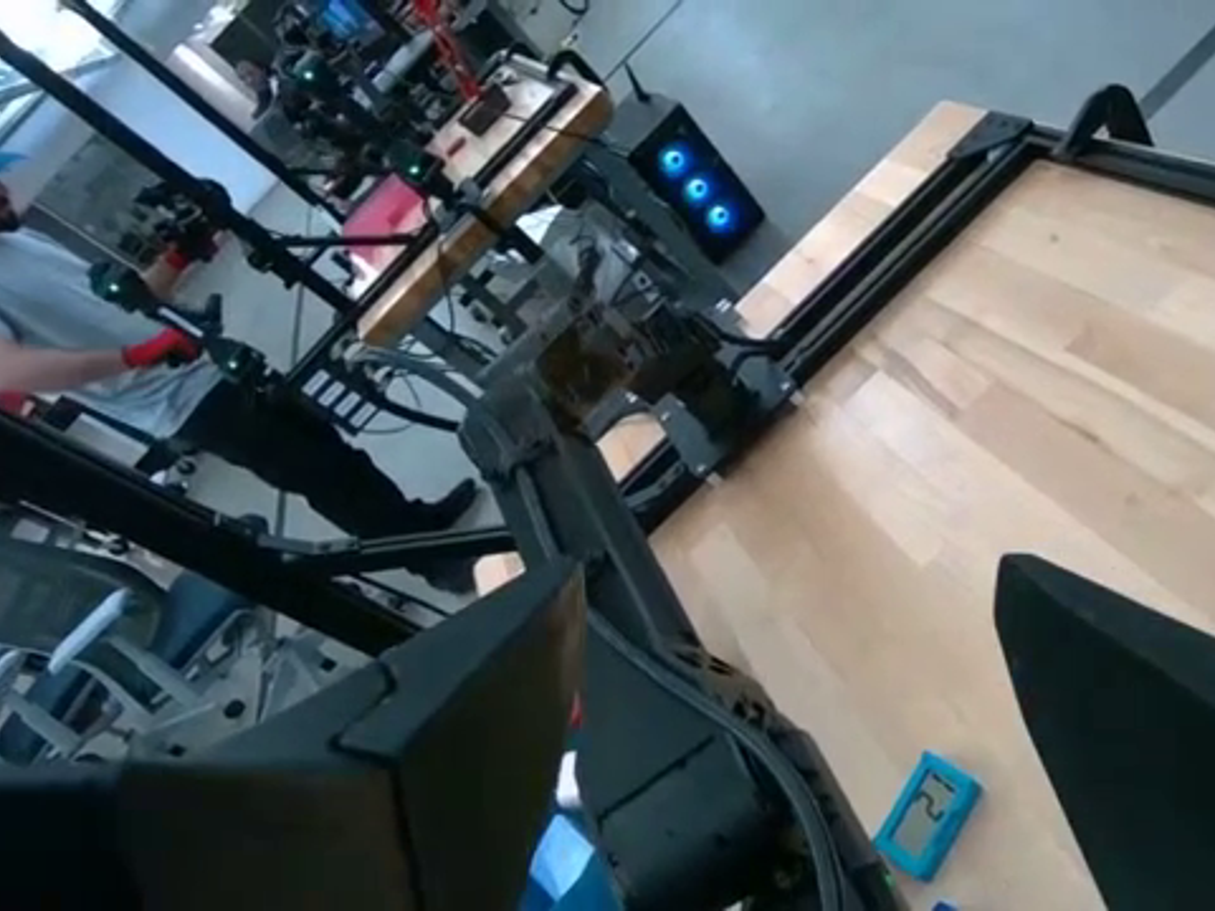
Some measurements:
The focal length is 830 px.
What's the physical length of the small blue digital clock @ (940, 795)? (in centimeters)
6.2 centimeters

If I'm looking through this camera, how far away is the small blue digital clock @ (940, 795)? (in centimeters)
47.0 centimeters

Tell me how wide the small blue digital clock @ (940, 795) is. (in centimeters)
3.6 centimeters

